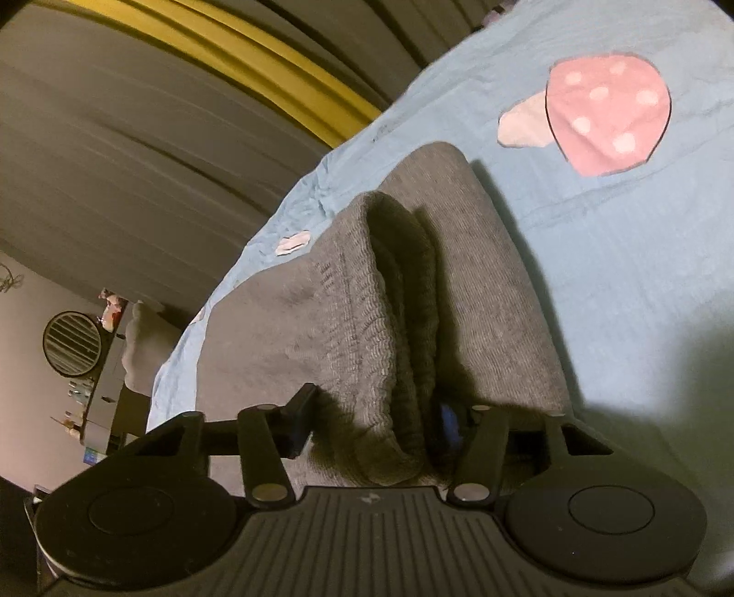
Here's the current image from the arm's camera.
| closest to lens, pixel [259, 38] or pixel [542, 226] | Pixel [542, 226]. |
| measured distance pixel [472, 328] to pixel [426, 238] | 5.5cm. |
| camera range to pixel [451, 314] | 15.9cm. |
